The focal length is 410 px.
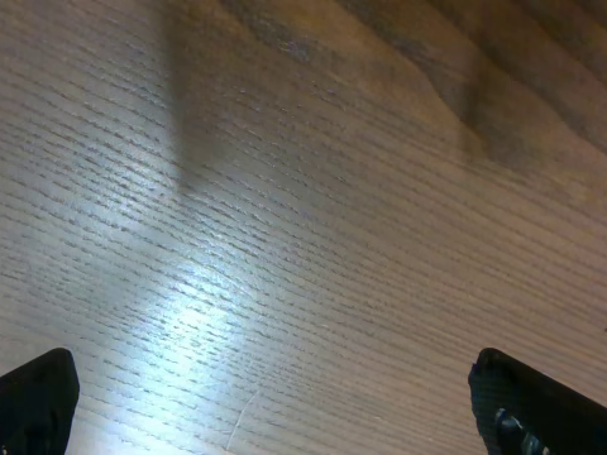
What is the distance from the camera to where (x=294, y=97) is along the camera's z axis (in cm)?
12.9

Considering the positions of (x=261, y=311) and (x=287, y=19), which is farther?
(x=261, y=311)

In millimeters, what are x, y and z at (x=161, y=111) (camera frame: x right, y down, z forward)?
(-45, -36, 126)

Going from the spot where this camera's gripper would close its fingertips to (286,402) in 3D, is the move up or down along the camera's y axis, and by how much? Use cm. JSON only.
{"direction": "down", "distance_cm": 4.3}

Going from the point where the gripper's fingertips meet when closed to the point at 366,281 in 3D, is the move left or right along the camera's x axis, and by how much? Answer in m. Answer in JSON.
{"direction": "right", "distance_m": 0.032}

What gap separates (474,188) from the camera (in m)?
0.147

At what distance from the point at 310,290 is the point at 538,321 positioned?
9.5 cm

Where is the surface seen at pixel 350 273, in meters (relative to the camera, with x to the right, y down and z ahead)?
(0.017, 0.017, 0.156)

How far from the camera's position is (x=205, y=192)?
0.453 ft

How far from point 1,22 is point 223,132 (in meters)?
0.070

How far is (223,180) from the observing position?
0.449 ft

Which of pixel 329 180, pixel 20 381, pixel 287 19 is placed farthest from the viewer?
pixel 329 180

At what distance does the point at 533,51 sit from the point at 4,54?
0.524 feet

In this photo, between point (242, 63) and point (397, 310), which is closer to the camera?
point (242, 63)

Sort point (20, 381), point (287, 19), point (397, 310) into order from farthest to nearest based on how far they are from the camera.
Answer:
point (397, 310)
point (287, 19)
point (20, 381)

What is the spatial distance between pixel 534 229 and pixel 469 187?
32mm

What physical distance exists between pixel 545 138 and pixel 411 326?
8.3 cm

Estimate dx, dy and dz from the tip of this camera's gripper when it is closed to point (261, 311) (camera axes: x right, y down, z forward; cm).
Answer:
(-0.8, -0.1, 6.5)

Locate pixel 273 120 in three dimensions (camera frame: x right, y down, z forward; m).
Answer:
(-0.010, -0.034, 0.131)

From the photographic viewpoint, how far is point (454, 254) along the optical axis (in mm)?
157

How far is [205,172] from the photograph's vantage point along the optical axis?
0.443 ft

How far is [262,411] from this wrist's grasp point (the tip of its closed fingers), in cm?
9.9

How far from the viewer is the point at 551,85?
0.136 m

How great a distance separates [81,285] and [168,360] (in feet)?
0.154

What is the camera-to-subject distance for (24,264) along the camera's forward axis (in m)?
0.141

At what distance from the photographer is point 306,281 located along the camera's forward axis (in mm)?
156

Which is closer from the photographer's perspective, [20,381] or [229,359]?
[20,381]
